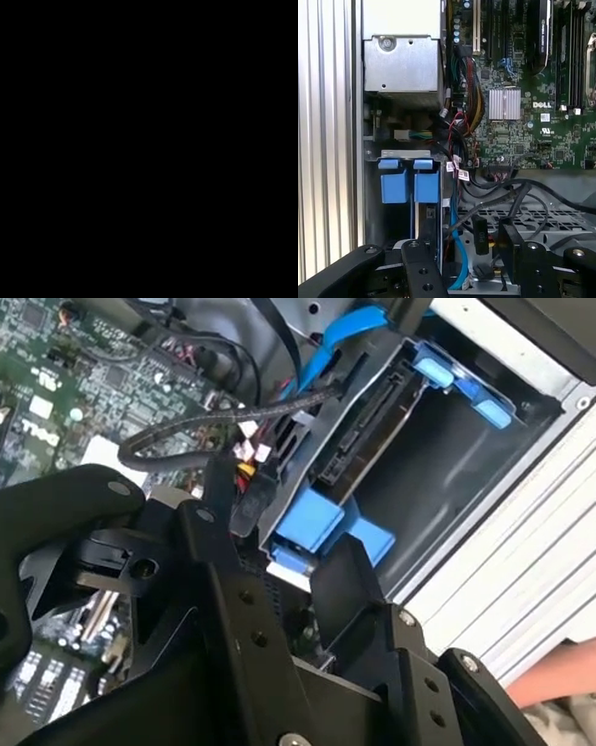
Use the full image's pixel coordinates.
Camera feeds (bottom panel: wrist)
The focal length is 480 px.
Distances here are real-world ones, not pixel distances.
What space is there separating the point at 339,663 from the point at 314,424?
14.7 centimetres

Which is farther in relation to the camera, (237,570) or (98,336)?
(98,336)

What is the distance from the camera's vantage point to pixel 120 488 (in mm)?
107

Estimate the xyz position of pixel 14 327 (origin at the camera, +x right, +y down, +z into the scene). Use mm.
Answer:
(-180, -124, 295)

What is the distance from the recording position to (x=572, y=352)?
0.598 feet

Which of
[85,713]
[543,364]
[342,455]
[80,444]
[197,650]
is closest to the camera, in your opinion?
[85,713]

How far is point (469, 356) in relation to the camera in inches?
7.67

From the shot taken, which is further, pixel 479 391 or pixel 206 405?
pixel 206 405

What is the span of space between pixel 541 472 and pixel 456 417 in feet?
0.523

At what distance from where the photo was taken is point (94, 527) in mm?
95

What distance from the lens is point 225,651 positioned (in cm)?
7.6

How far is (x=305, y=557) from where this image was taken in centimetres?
23.2

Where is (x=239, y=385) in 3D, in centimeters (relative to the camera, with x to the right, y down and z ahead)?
(-4.0, -9.3, 32.8)

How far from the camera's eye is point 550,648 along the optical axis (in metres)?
0.481

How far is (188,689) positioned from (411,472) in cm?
22.7

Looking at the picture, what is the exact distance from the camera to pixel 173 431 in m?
0.195

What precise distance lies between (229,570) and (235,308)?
0.263m
